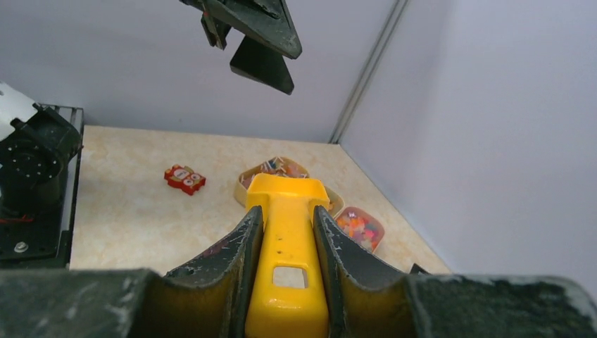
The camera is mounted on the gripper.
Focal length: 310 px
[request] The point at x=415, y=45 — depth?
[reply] ~807mm.
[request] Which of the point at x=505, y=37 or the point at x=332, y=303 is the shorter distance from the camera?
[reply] The point at x=332, y=303.
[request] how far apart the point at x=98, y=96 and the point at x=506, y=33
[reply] ~892mm.
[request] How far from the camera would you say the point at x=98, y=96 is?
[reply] ~677mm.
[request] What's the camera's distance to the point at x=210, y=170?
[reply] ~675mm.
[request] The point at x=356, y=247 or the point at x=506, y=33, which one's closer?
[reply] The point at x=356, y=247.
